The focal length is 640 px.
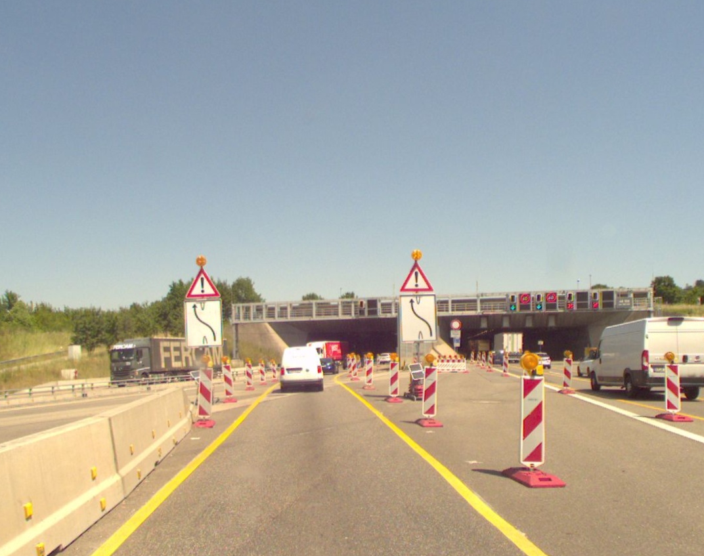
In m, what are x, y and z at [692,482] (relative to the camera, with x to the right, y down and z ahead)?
(4.00, 2.40, 7.65)

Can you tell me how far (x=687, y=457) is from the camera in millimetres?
9476

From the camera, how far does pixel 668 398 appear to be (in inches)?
573

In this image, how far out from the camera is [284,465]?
8671 millimetres

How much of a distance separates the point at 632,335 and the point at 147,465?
1790 centimetres

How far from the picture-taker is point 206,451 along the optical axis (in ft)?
32.9

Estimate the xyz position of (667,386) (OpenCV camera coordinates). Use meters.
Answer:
(7.09, 2.49, 14.86)

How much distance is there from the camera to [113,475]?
6.36 meters

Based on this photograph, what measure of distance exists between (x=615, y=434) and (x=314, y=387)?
575 inches

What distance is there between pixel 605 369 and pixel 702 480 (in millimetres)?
16886

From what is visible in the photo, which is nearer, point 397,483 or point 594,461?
point 397,483

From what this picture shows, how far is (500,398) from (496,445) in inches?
442

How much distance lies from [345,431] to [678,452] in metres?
5.80

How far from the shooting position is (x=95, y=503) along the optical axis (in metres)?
5.60

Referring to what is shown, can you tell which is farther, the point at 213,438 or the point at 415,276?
the point at 415,276

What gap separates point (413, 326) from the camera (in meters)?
21.7

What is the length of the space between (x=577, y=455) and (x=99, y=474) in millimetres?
6935

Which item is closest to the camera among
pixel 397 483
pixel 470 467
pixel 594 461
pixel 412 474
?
pixel 397 483

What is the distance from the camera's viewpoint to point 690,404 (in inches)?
577

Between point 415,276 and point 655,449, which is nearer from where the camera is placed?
point 655,449

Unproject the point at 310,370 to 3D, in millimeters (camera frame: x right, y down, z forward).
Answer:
(-1700, 3592, 24486)

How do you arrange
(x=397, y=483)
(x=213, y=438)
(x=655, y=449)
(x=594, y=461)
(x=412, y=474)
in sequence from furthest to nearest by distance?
(x=213, y=438) > (x=655, y=449) > (x=594, y=461) > (x=412, y=474) > (x=397, y=483)

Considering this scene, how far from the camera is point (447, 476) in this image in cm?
834
